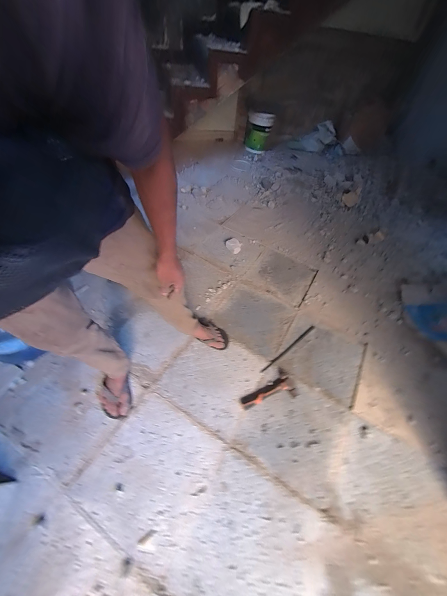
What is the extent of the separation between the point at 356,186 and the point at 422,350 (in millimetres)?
1620

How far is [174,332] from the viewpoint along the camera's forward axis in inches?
42.99

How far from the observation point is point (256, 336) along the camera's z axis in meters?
1.12

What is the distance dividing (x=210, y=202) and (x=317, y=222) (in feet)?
2.93

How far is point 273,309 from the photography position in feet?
4.05

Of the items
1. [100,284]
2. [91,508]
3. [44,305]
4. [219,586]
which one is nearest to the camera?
[44,305]

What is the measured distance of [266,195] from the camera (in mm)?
1956

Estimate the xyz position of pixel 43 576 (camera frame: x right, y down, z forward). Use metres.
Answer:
(-0.491, 0.765, 0.600)

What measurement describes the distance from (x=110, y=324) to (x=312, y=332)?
103.0cm

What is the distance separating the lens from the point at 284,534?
0.68 meters

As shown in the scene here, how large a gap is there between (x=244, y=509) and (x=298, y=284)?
1.10 m

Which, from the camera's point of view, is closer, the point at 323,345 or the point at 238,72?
the point at 323,345

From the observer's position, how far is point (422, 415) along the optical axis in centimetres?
92.0

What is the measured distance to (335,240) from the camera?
1616mm

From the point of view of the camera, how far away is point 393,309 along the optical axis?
126.0cm

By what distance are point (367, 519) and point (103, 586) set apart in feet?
2.71

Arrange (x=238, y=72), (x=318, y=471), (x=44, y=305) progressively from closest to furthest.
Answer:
(x=44, y=305) → (x=318, y=471) → (x=238, y=72)

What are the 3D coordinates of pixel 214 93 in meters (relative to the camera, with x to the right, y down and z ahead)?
(-0.059, -1.568, 1.751)

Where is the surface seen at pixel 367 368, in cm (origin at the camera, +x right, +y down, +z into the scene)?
(70.2, 34.2, 104.2)

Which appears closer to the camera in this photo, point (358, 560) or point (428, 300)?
point (358, 560)

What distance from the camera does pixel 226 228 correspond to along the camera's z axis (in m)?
1.68

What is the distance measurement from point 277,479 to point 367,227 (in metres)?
1.80

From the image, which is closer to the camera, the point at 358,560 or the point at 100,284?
the point at 358,560
